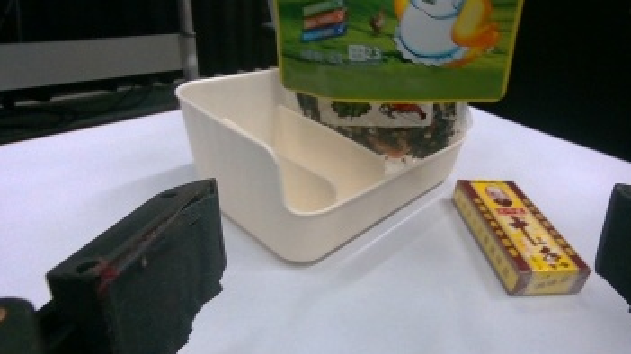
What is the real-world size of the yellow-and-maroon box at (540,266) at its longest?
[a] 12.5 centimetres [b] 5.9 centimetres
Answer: [a] 12.5 centimetres
